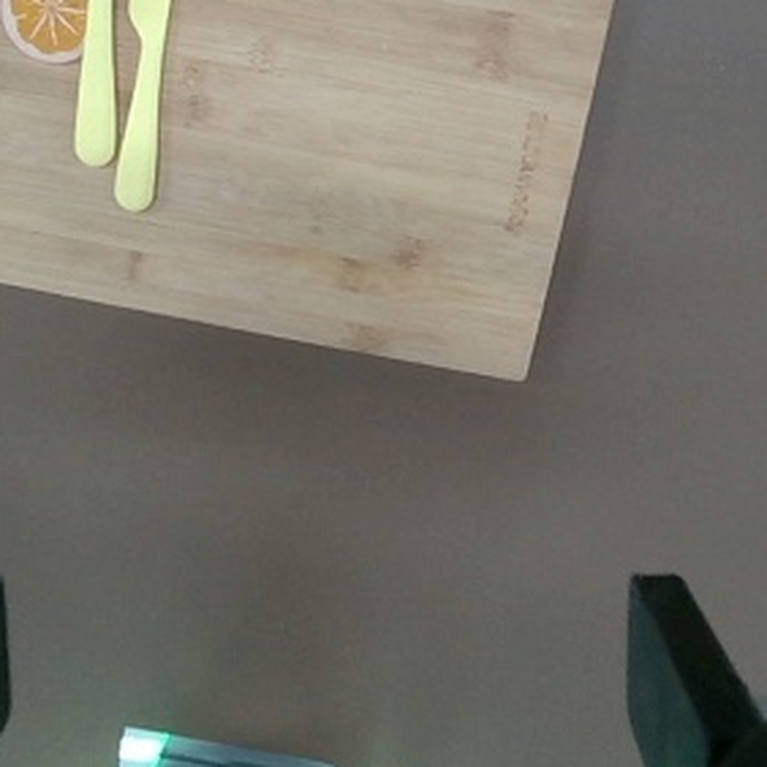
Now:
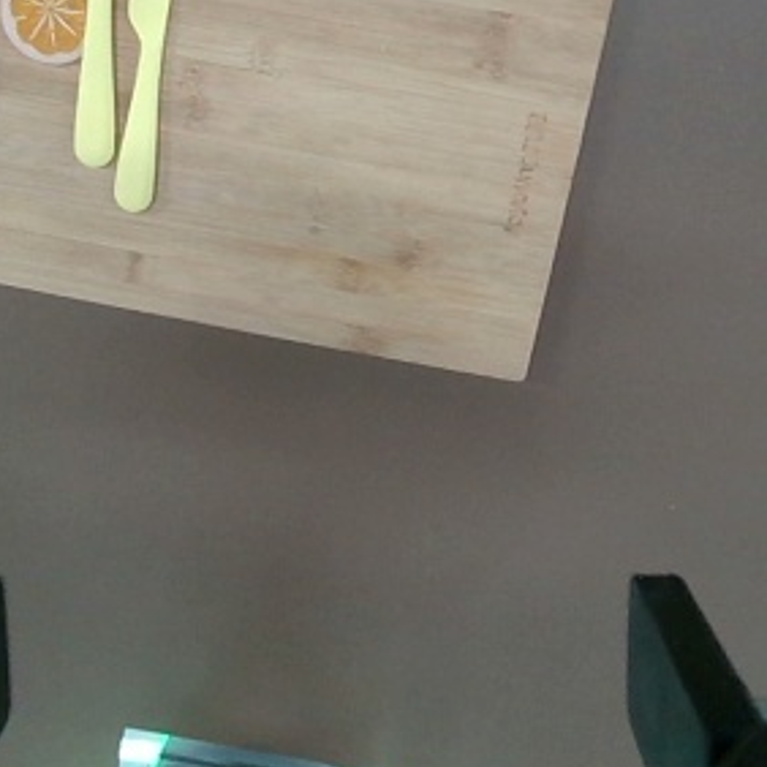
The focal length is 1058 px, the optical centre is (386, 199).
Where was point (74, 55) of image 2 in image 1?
[75, 54]
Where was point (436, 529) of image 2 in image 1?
[437, 528]
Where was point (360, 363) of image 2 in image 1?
[361, 362]
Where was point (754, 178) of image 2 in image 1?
[756, 177]
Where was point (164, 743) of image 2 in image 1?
[165, 742]
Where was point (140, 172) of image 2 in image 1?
[141, 171]
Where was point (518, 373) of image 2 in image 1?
[518, 373]
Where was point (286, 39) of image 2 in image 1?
[288, 38]
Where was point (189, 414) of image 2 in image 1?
[189, 414]
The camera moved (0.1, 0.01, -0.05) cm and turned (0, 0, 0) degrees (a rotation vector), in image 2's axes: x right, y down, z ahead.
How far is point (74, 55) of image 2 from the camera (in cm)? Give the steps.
Match in image 1: (75, 54)
Lens distortion: small
With the camera's turn undone = (75, 54) rotated by (0, 0, 0) degrees = (75, 54)
Shift in x = 75 − 74 = 1 px, too small to triangulate
Depth ≈ 56.8 cm
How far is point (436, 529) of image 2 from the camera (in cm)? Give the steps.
Match in image 1: (437, 528)
Lens distortion: small
With the camera's turn undone = (437, 528) rotated by (0, 0, 0) degrees = (437, 528)
Shift in x = 437 − 436 = 1 px, too small to triangulate
Depth ≈ 63.9 cm
